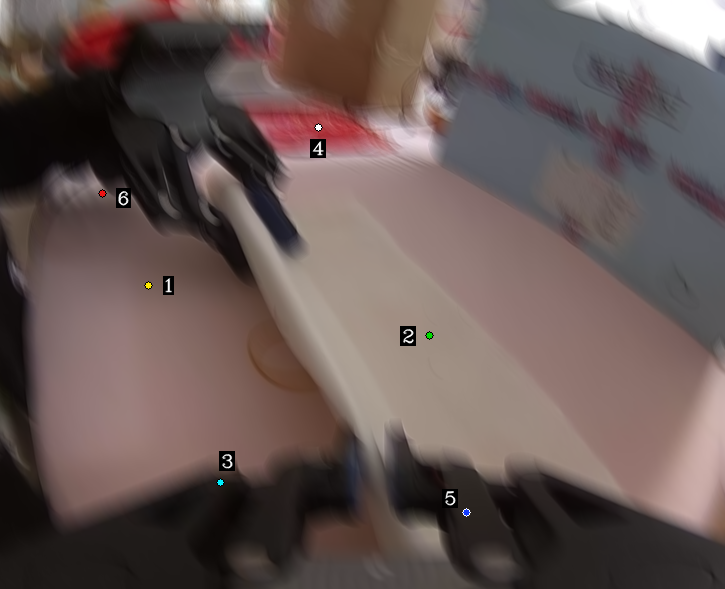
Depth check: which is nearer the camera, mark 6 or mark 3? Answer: Between mark 6 and mark 3, the one closer to the camera is mark 3.
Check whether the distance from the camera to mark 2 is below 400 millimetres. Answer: Yes
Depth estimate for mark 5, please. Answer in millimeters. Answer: The distance from the camera to mark 5 is 69 millimetres.
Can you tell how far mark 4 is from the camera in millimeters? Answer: The distance between the camera and mark 4 comes out to 608 millimetres.
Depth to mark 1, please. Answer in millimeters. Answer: Measured from the camera, mark 1 is 261 millimetres away.
